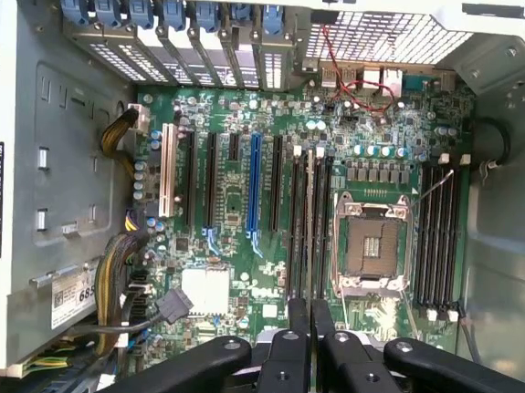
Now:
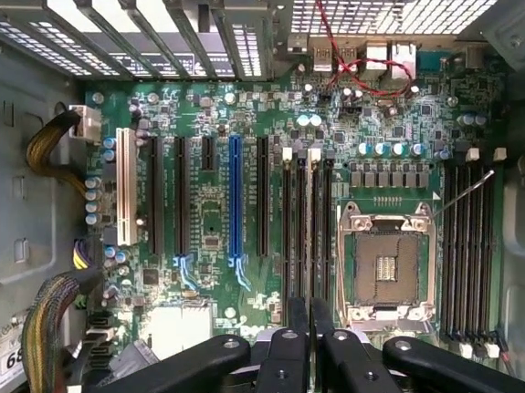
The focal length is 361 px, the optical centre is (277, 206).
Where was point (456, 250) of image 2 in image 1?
[429, 235]
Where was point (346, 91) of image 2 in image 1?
[346, 103]
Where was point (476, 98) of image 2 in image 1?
[450, 114]
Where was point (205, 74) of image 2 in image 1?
[235, 84]
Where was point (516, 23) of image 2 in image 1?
[474, 61]
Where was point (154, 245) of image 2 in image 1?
[187, 218]
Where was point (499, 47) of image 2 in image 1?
[464, 77]
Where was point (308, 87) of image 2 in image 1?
[316, 98]
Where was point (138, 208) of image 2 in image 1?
[175, 188]
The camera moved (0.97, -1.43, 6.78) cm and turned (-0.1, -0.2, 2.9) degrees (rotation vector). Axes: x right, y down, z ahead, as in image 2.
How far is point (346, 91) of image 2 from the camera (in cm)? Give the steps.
In image 1: (346, 103)
Lens distortion: small
Corrected for the turn = (346, 103) rotated by (0.1, 0.2, -2.9) degrees = (342, 99)
Disparity in y = 99 - 91 = 8 px, too small to triangulate
Depth by eye ≈ 26.0 cm
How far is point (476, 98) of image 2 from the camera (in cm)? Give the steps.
In image 1: (450, 114)
Lens distortion: small
Corrected for the turn = (450, 114) rotated by (0.1, 0.2, -2.9) degrees = (447, 104)
Disparity in x = 447 - 476 = -29 px
Pixels from centre = 447 - 277 = 170 px
Depth = (focal length × move right - pixels from centre × move ahead) / disparity = (361 × 0.97 - 170 × 6.78) / (-29) = (350.17 - 1152.6) / (-29) = -802.43 / (-29) = 27.7 cm
